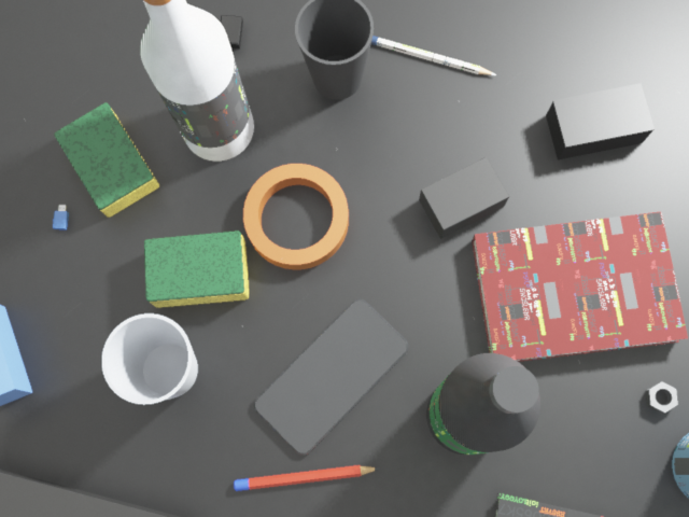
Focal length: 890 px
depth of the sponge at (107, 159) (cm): 90.9
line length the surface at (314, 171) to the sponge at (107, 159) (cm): 21.2
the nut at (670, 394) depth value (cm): 86.8
